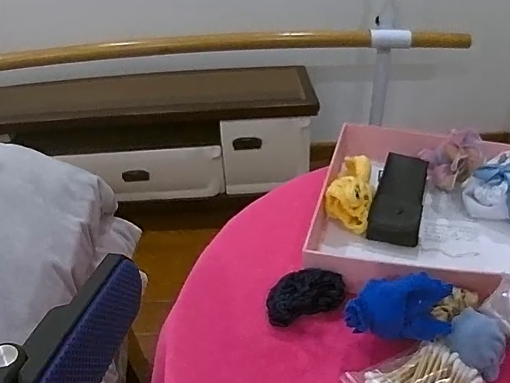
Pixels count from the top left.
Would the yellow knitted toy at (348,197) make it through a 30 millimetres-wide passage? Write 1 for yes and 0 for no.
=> 0
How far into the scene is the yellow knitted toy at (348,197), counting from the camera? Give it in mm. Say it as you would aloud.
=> Five hundred eighteen millimetres.
